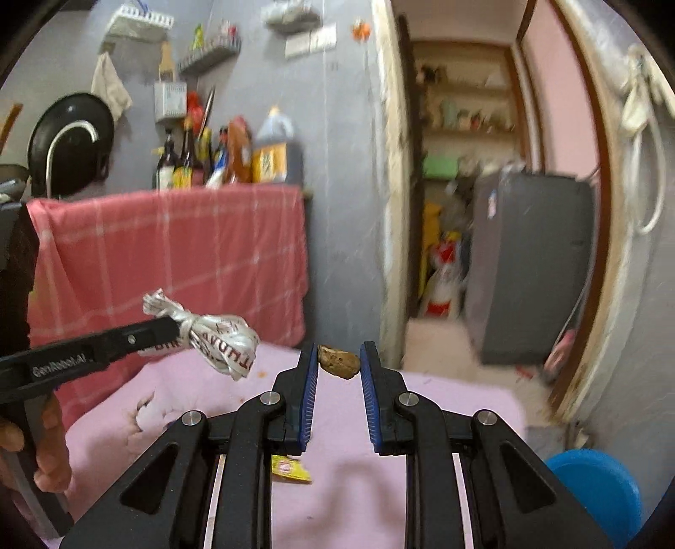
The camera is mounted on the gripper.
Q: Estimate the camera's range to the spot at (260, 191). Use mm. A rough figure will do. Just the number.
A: 486
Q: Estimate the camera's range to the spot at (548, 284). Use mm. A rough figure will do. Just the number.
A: 801
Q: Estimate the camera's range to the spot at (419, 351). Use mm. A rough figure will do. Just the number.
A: 1205
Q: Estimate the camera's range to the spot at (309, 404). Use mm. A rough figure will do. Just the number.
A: 86
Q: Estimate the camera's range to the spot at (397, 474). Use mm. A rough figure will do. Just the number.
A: 159
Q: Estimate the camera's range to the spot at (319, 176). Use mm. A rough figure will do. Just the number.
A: 671
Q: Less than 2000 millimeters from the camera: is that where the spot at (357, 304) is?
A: yes
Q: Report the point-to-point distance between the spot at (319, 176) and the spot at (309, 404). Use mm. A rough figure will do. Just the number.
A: 675
